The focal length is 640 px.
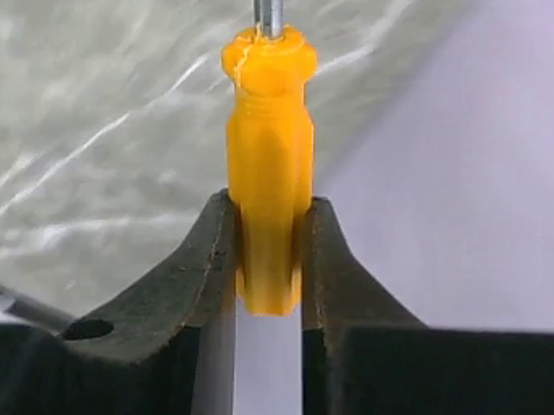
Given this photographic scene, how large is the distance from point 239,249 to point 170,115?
0.717 ft

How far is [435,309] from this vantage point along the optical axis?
0.332 meters

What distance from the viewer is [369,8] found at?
0.349 metres

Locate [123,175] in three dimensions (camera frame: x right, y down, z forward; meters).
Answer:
(-0.081, -0.018, 0.337)

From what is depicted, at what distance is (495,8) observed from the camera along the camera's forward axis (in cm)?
38.0

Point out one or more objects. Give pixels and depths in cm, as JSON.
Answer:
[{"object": "screwdriver", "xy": [272, 160], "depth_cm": 12.4}]

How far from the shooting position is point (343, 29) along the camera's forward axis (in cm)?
34.8

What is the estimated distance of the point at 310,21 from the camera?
338mm

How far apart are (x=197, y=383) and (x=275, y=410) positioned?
32.0 cm

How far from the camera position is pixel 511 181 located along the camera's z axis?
0.332 meters

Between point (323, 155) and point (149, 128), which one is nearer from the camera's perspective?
point (149, 128)

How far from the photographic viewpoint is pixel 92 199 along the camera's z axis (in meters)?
0.337

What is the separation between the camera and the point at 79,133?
317 mm

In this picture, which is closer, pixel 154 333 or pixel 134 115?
pixel 154 333

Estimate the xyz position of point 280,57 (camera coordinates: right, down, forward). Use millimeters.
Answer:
(1, -27, 114)

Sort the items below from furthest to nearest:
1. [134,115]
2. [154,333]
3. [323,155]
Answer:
[323,155] → [134,115] → [154,333]

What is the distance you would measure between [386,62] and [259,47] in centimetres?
27.1

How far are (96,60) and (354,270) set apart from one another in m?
0.241
